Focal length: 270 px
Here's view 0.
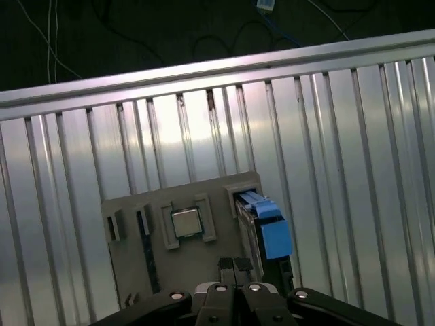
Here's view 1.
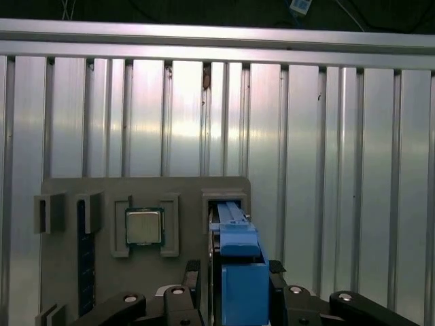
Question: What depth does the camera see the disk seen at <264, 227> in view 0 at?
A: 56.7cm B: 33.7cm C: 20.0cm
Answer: C

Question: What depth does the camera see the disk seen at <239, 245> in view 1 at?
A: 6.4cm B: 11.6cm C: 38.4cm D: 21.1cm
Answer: B

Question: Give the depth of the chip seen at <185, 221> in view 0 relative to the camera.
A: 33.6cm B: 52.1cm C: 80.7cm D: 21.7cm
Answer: A

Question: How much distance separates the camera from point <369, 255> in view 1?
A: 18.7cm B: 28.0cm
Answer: B

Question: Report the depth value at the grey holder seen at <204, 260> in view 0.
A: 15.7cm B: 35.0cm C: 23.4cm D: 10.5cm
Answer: B

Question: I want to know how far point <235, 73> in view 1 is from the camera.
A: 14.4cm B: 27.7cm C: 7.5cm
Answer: B

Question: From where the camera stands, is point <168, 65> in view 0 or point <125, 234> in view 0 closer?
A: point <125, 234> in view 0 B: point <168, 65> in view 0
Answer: A

